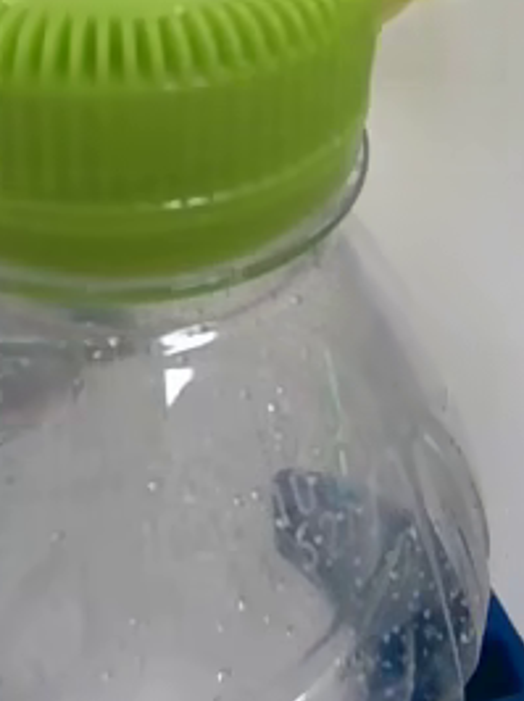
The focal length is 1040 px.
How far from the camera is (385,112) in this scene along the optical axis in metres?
0.558

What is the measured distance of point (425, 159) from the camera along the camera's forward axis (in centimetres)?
55.0

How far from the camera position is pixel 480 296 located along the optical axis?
526mm

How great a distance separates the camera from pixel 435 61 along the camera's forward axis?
1.882 ft

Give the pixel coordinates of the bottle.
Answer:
[127, 567]

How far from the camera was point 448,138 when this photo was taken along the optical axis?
21.93 inches

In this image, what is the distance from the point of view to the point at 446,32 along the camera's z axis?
22.92 inches

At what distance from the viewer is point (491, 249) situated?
53.7cm
